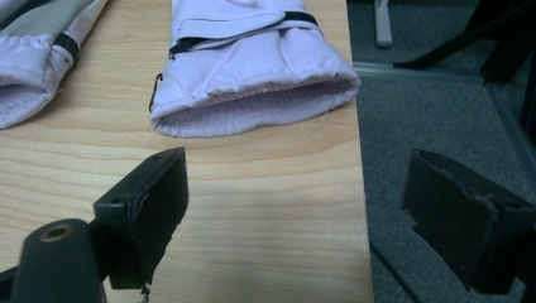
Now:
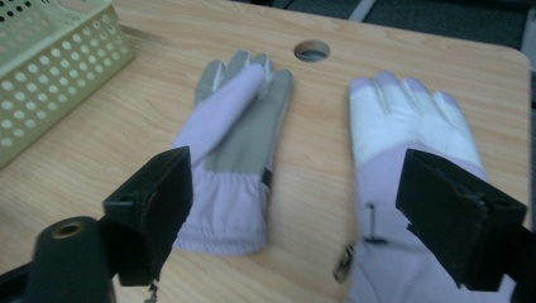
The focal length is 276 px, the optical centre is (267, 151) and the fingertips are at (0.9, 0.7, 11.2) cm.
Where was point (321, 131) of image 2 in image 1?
[148, 16]
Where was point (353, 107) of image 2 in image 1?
out of view
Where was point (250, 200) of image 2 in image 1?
[30, 51]
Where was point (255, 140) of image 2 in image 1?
[52, 14]
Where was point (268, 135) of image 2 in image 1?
[69, 10]
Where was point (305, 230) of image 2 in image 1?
[119, 86]
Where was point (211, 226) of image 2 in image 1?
out of view
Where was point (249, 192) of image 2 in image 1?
[30, 46]
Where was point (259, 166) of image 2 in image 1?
[52, 29]
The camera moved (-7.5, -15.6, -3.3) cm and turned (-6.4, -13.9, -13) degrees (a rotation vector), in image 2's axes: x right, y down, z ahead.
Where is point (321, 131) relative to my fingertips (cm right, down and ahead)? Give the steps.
In image 1: (148, 16)
Lens distortion: small
With the camera's turn undone = (148, 16) rotated by (6.4, 13.9, 13) degrees = (252, -31)
Parallax in y = -31 - 131 = -162 px
Pixels from centre = -31 - 151 = -182 px
Depth = (focal length × move down - pixels from centre × move ahead) / parallax = (276 × (-15.6) - (-182) × (-3.3)) / (-162) = (-4305.6 - 600.6) / (-162) = -4906.2 / (-162) = 30.3 cm
Right of the camera = (x - centre x) × depth / focal length = (321 - 267) × 30.3 / 276 = 5.9 cm
Down from the camera = (y - centre y) × depth / focal length = (131 - 151) × 30.3 / 276 = -2.2 cm
From the fingertips = (right, down, depth) - fingertips = (5.9, -2.2, 30.3) - (0.9, 0.7, 11.2) = (5.0, -2.9, 19.1) cm
Between the fingers? no
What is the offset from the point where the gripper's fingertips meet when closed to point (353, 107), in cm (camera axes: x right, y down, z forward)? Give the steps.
In image 1: out of view, so can't triangulate
Depth ≈ 28.3 cm
Right of the camera = (x - centre x) × depth / focal length = (353 - 267) × 28.3 / 276 = 8.8 cm
Down from the camera = (y - centre y) × depth / focal length = (107 - 151) × 28.3 / 276 = -4.5 cm
From the fingertips = (right, down, depth) - fingertips = (8.8, -4.5, 28.3) - (0.9, 0.7, 11.2) = (7.9, -5.2, 17.1) cm
Between the fingers? no
